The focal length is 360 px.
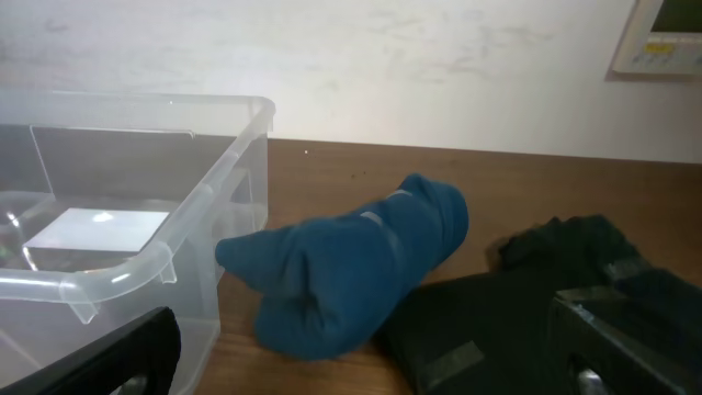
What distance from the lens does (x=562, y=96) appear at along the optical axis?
1.843 feet

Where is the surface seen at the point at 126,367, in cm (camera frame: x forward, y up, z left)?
(7.4, -3.6, 4.7)

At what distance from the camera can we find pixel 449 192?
318 millimetres

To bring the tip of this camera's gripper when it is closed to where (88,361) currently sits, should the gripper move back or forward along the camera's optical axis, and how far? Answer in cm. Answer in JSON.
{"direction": "back", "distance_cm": 2.6}

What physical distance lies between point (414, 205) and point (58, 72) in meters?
0.69

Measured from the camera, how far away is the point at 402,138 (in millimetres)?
622

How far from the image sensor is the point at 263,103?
1.185ft

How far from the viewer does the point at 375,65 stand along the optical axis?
0.56 m

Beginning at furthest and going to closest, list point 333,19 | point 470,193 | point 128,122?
point 333,19
point 470,193
point 128,122

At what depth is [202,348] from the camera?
0.26 metres

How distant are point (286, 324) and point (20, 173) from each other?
44.0 cm

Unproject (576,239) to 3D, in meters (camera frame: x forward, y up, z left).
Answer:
(0.322, -0.040, -0.209)

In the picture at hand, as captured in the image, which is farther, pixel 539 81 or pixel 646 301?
pixel 539 81

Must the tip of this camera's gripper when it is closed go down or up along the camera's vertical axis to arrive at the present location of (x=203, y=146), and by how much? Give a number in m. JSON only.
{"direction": "up", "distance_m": 0.091}

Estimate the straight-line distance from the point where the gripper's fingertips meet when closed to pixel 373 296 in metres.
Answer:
0.13

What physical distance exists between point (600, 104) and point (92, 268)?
2.368ft

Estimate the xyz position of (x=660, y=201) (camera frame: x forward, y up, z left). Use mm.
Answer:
(486, -7, -432)

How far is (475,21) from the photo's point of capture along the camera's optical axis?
51.8 centimetres

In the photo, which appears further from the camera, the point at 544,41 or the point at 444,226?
the point at 544,41

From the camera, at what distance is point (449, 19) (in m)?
0.52

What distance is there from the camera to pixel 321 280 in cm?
20.5

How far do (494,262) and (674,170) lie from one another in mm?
440

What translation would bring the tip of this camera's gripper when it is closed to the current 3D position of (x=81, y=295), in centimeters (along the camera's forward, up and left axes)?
(5.9, -0.9, 11.6)

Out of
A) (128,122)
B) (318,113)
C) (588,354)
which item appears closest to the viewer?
(588,354)

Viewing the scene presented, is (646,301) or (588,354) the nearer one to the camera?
(588,354)

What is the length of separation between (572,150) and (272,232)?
22.74 inches

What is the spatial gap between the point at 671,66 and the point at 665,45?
0.04 m
